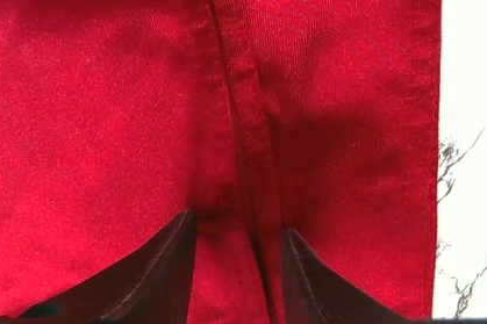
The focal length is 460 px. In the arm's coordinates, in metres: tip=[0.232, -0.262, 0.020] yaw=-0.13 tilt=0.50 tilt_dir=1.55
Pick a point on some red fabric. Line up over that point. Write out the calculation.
Red fabric: at (106, 65)
Spot straight below the gripper: (236, 233)
Error right in the picture ~ -0.038 m
Error up in the picture ~ 0.056 m
Picture right, in the arm's axes = (cos(yaw), sin(yaw)) = (cos(-0.13), sin(-0.13)) = (0.992, -0.130)
Picture up, in the arm's axes = (-sin(yaw), cos(yaw)) = (0.130, 0.992)
Move = error right * picture right + error up * picture up = -0.038 * (0.992, -0.130) + 0.056 * (0.130, 0.992) = (-0.030, 0.060) m
Goal = tip + move = (0.232, -0.262) + (-0.030, 0.060) = (0.202, -0.202) m
Distance to move = sqrt((-0.030)**2 + 0.060**2) = 0.067 m
Lined up already (within 0.02 m)? 0.067 >= 0.02, so no
